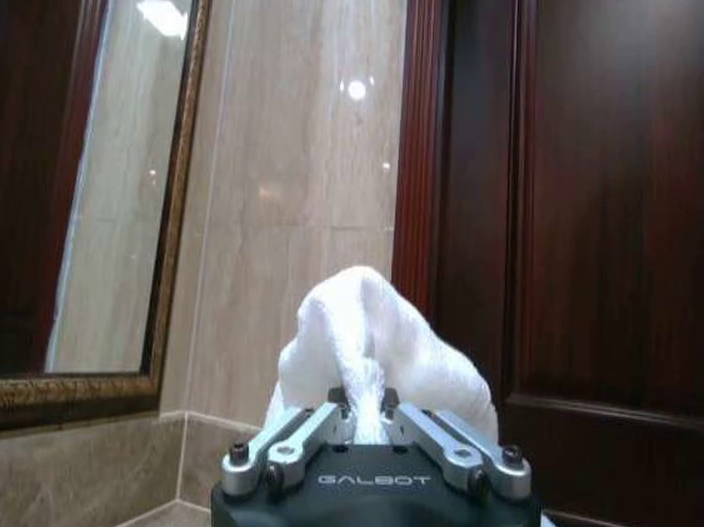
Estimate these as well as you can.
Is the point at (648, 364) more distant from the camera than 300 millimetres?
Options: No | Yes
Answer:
Yes
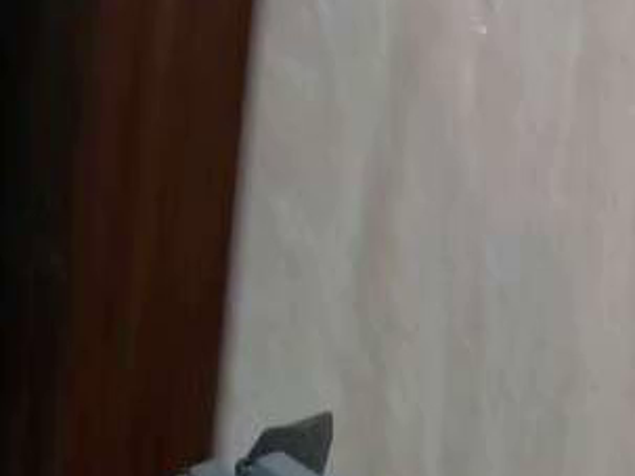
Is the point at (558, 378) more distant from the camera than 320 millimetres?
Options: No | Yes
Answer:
Yes
